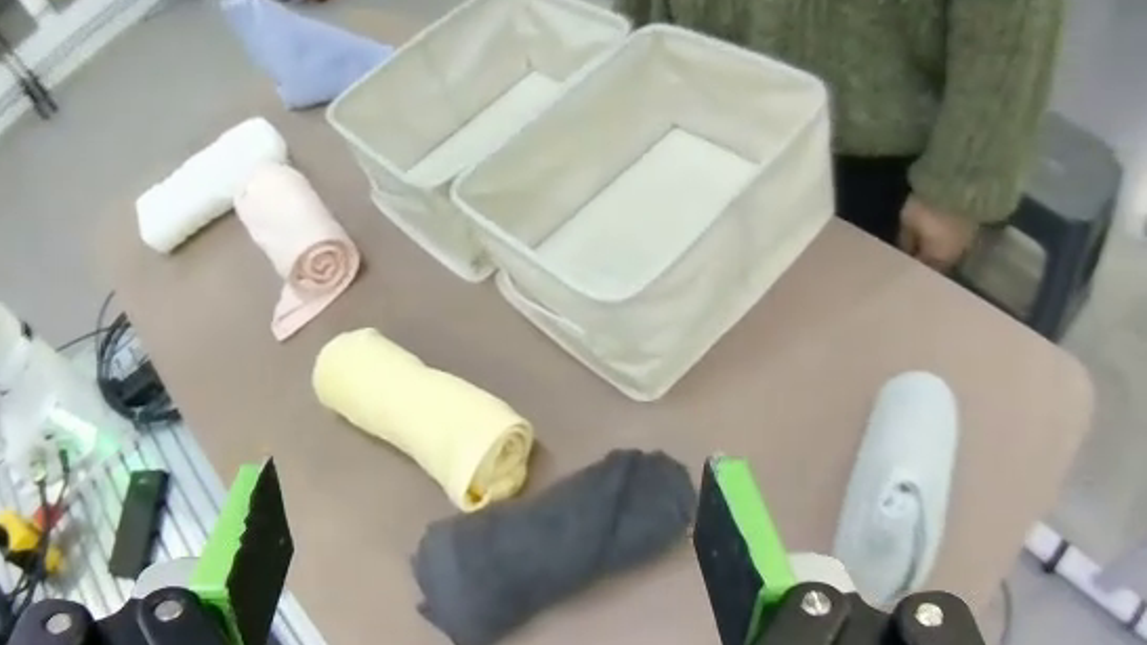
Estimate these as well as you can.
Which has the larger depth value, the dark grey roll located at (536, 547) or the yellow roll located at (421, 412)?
yellow roll
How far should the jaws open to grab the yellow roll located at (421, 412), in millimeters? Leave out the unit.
76
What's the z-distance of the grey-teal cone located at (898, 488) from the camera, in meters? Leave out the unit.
0.334
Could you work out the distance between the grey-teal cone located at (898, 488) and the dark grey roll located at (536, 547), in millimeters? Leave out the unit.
259
